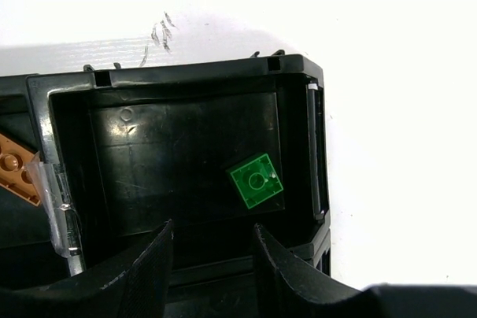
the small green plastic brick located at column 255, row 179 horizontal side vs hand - right
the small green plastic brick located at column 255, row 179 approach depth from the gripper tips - 73 millimeters
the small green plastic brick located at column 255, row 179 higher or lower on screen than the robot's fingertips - higher
